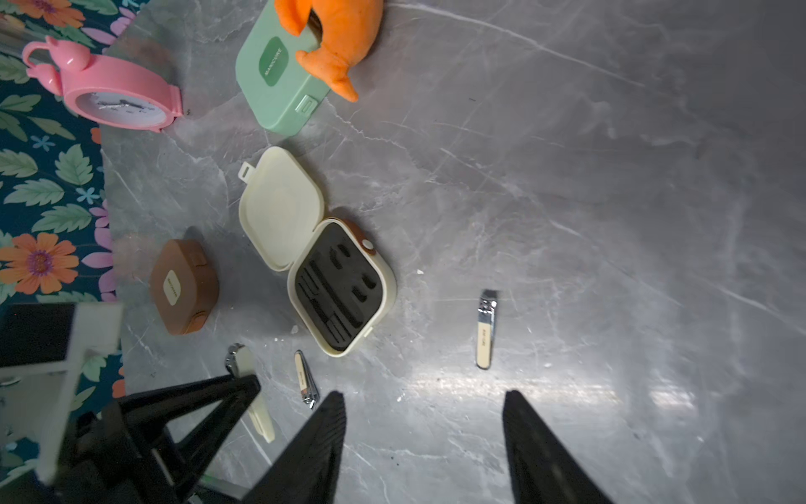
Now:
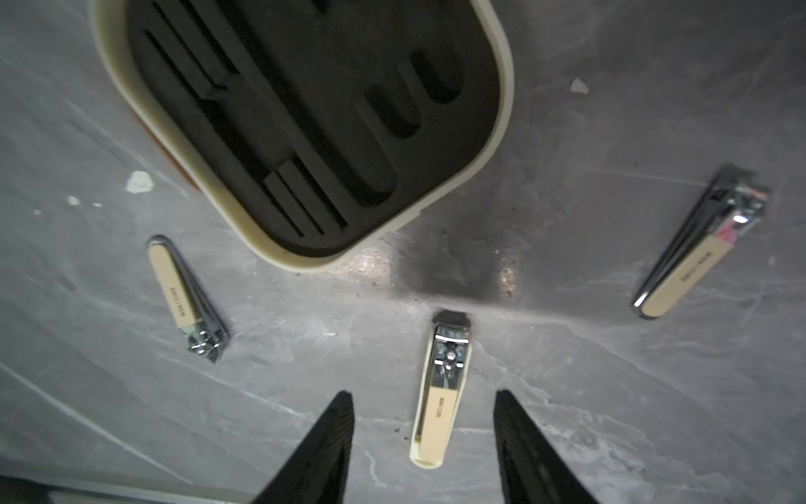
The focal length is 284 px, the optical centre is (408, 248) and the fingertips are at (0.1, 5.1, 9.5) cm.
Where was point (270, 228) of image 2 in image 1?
[328, 340]
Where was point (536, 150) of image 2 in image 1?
[413, 296]
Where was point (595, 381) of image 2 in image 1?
[480, 415]
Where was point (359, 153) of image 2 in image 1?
[352, 308]
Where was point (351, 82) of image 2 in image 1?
[347, 286]
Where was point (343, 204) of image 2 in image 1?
[349, 328]
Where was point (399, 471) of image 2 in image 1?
[399, 494]
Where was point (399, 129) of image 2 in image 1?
[361, 298]
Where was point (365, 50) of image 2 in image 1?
[350, 276]
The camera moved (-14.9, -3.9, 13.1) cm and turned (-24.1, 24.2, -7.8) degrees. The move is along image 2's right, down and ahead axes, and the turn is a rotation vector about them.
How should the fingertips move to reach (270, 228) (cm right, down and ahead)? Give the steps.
Same point in image 1: (328, 340)
Lens distortion: small
With the camera's turn undone = (328, 340) rotated by (24.1, -24.2, 7.8) degrees = (170, 200)
Shift in x = 170 - 270 = -100 px
Pixels from centre = 170 - 408 = -238 px
Depth = (focal length · move right - pixels from centre · move ahead) / shift = (284 · (-14.9) - (-238) · 13.1) / (-100) = (-4231.6 - (-3117.8)) / (-100) = -1113.8 / (-100) = 11.1 cm
Right of the camera = (x - centre x) · depth / focal length = (270 - 408) · 11.1 / 284 = -5.4 cm
Down from the camera = (y - centre y) · depth / focal length = (228 - 248) · 11.1 / 284 = -0.8 cm
Offset = (right, down, depth) - fingertips = (-5.4, -0.8, 11.1) - (0.1, 5.1, 9.5) = (-5.5, -5.9, 1.6) cm
Would closing now pinch that exact spot? no
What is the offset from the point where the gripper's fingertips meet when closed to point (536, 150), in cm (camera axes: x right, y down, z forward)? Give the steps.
Same point in image 1: (413, 296)
Lens distortion: small
With the camera's turn undone = (413, 296) rotated by (24.1, -24.2, 7.8) degrees = (285, 163)
Shift in x = 285 - 536 = -251 px
Pixels from centre = 285 - 408 = -123 px
Depth = (focal length · move right - pixels from centre · move ahead) / shift = (284 · (-14.9) - (-123) · 13.1) / (-251) = (-4231.6 - (-1611.3)) / (-251) = -2620.3 / (-251) = 10.4 cm
Right of the camera ≈ 4.7 cm
Down from the camera ≈ -3.3 cm
Offset = (right, down, depth) - fingertips = (4.7, -3.3, 10.4) - (0.1, 5.1, 9.5) = (4.6, -8.4, 0.9) cm
Would closing now pinch that exact spot? no
